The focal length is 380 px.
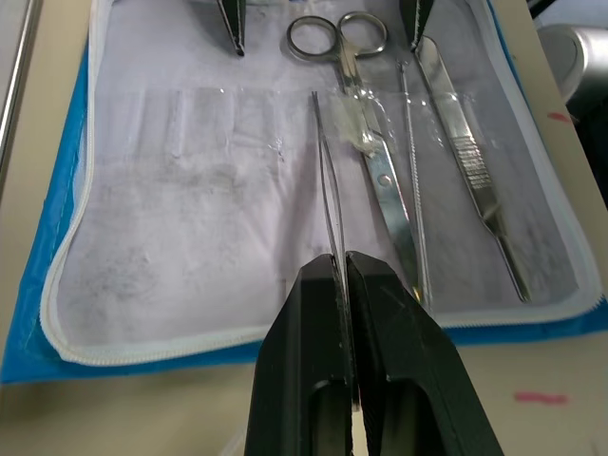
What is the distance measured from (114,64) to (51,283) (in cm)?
9.1

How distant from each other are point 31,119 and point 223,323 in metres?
0.125

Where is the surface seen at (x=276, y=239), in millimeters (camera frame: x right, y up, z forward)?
(-9, -4, 127)

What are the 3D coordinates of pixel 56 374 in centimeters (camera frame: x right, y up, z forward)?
(-7.0, -4.2, 10.4)

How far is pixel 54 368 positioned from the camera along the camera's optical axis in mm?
105

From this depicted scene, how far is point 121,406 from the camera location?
0.361ft

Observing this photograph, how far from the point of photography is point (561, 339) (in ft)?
0.401

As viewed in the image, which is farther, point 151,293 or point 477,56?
point 477,56

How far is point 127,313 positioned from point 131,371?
17 mm

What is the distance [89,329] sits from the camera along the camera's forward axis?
0.359 ft

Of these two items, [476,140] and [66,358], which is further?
[476,140]

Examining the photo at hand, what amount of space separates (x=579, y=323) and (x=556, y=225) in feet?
0.113

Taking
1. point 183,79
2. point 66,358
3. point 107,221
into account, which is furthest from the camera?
point 183,79

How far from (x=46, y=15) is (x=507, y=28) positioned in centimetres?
22.1

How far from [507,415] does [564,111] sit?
0.128m

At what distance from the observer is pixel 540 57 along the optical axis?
171mm

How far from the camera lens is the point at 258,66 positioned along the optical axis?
0.158 meters

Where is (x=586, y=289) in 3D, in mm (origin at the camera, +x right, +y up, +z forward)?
(96, -21, 125)

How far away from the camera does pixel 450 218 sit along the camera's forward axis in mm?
137

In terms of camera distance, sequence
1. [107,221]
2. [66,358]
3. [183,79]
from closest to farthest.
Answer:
[66,358], [107,221], [183,79]

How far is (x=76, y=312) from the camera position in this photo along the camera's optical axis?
0.364ft

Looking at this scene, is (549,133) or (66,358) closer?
(66,358)

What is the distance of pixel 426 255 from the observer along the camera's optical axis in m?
0.131
